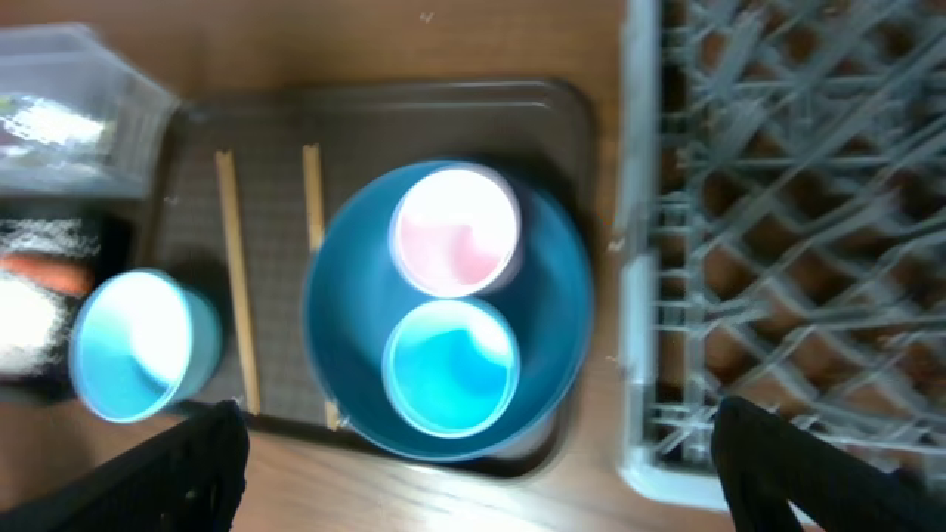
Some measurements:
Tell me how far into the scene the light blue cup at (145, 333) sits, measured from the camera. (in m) 0.431 meters.
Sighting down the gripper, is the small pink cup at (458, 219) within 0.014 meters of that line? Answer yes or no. No.
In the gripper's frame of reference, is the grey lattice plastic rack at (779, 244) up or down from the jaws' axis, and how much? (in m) 0.046 meters down.
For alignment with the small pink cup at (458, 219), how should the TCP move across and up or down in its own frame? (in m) 0.007 meters to the left; 0.030 meters down.
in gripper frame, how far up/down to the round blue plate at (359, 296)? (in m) 0.107 meters down.
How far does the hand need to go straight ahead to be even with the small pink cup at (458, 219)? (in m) 0.216 meters.
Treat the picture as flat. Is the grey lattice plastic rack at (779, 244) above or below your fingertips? Above.
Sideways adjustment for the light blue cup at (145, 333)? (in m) 0.294 meters to the left.
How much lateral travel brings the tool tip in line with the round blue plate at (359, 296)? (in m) 0.086 meters to the left.
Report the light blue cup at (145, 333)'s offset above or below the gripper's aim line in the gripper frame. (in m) 0.165 meters down.
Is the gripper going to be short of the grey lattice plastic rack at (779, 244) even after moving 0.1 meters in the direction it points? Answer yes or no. Yes.
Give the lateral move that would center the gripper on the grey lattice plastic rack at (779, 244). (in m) 0.201 meters to the right.
